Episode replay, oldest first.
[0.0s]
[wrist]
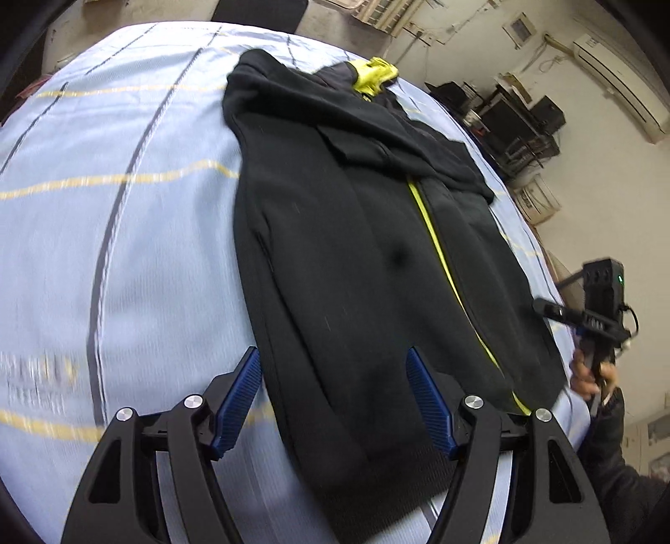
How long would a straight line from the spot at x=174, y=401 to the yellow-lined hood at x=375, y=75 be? approximately 0.515 m
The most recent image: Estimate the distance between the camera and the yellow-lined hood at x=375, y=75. approximately 0.345 m
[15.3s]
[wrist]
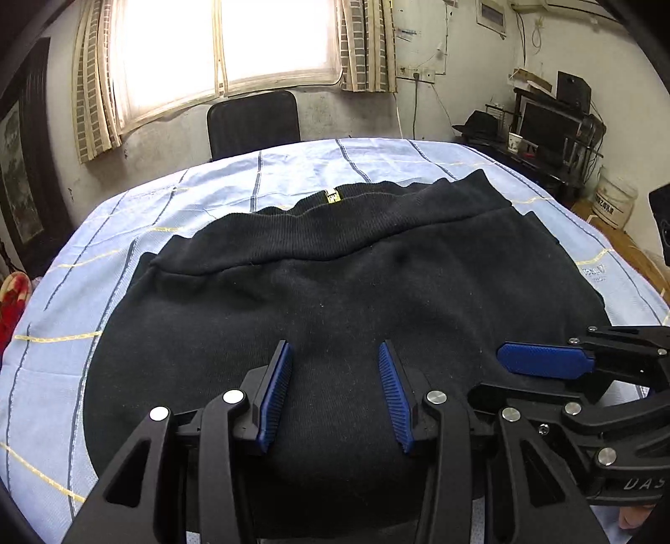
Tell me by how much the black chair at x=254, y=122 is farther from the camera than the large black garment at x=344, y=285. approximately 0.811 m
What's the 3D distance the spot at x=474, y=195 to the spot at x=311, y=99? approximately 1.171 m
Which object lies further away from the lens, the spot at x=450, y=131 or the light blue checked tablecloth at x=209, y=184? the spot at x=450, y=131
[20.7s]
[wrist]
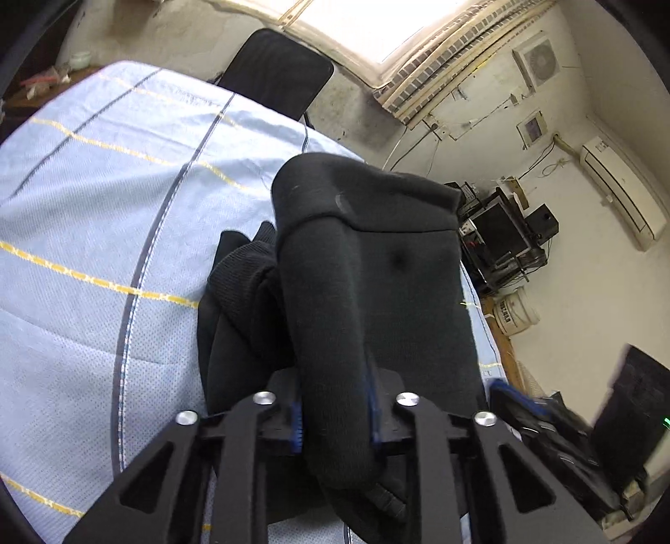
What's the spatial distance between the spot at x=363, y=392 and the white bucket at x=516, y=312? approximately 1.563 m
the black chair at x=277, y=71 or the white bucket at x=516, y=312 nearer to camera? the black chair
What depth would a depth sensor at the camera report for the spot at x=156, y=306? approximately 0.137 m
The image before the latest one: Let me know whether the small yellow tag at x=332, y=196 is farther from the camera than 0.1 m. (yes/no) yes
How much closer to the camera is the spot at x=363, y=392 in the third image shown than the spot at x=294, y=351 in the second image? 0.037 m
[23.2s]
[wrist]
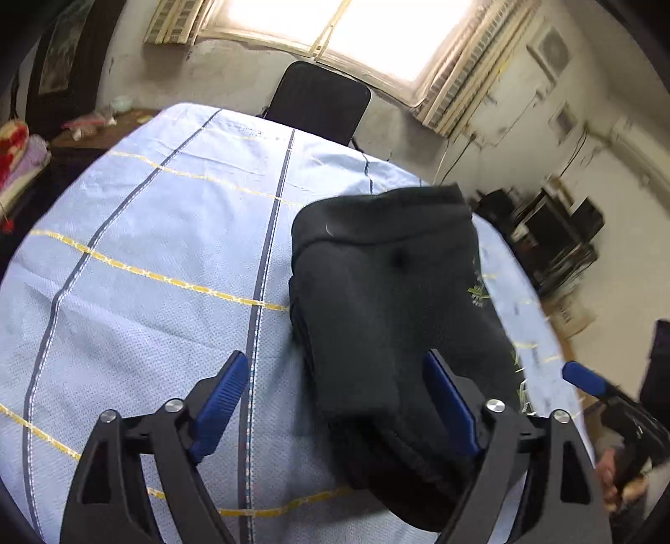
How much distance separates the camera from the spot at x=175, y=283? approximately 0.171 m
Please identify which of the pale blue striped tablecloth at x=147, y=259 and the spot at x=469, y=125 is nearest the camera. the pale blue striped tablecloth at x=147, y=259
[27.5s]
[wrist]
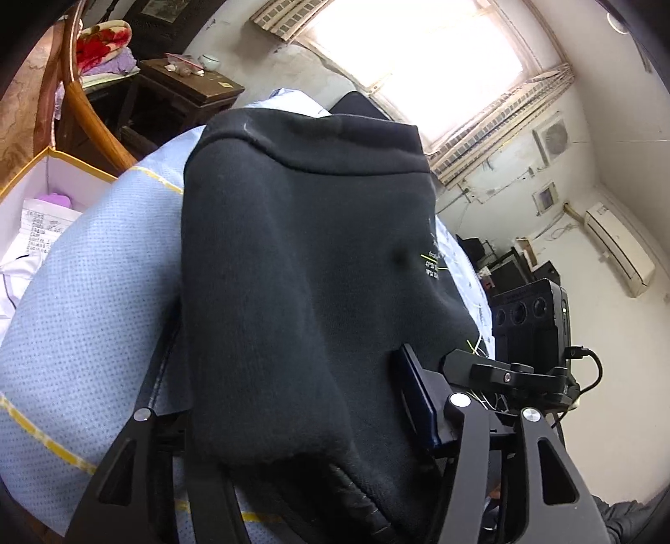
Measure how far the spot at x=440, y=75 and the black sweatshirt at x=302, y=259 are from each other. approximately 1.680 m
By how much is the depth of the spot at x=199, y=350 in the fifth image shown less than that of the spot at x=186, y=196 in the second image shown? 0.284 m
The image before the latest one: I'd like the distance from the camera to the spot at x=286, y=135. approximately 0.423 m
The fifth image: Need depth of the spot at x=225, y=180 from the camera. approximately 0.080 m
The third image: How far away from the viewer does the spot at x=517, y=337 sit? approximately 1.332 m
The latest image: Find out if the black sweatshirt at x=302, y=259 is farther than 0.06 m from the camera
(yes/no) yes
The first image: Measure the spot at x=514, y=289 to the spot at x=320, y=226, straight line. approximately 0.246 m
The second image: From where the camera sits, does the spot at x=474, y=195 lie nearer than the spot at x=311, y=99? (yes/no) yes
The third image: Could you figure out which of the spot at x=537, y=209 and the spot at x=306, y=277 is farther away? the spot at x=537, y=209
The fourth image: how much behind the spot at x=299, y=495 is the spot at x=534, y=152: approximately 1.041 m
